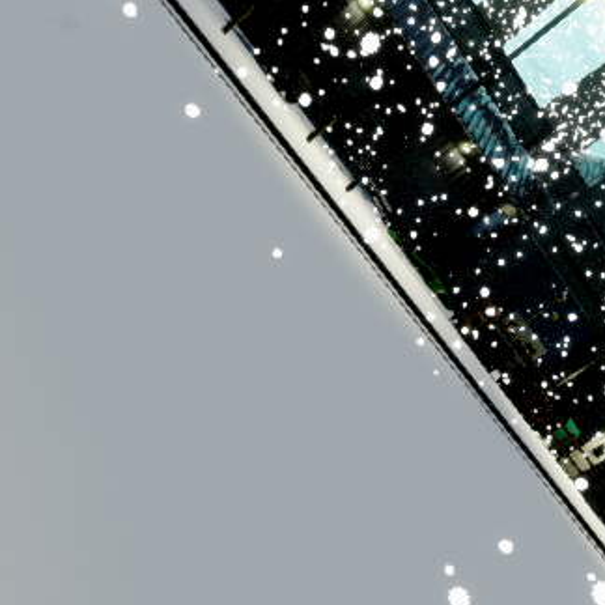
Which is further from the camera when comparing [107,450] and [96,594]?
[107,450]

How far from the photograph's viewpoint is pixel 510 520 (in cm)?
1044

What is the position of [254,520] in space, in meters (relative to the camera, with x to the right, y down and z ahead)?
(-0.30, 1.43, 3.86)

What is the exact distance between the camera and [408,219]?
3605 centimetres

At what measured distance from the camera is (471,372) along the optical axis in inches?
685

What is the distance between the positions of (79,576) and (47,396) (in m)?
0.95

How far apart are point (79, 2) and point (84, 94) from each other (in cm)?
290

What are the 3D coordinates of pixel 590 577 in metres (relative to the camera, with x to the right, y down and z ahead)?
(2.87, 2.73, 5.56)

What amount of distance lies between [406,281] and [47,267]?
50.6ft

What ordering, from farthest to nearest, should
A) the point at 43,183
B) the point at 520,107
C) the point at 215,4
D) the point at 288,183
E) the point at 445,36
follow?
the point at 520,107, the point at 445,36, the point at 215,4, the point at 288,183, the point at 43,183

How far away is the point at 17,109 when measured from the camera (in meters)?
4.95

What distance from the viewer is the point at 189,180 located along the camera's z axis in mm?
7505

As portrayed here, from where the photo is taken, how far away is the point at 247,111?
15.1 metres

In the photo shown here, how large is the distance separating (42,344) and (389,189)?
110 ft

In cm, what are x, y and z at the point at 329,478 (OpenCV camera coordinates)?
(25, 158, 521)

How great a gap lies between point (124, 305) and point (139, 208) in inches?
64.6

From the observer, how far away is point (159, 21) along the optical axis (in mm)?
12781

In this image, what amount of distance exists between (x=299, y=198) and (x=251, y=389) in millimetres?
8799

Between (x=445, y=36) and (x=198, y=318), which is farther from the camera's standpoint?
(x=445, y=36)

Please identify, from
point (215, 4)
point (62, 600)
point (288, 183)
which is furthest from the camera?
point (215, 4)

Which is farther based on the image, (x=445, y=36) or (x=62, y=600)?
(x=445, y=36)

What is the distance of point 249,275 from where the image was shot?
7.03m

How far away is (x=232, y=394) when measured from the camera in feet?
15.6
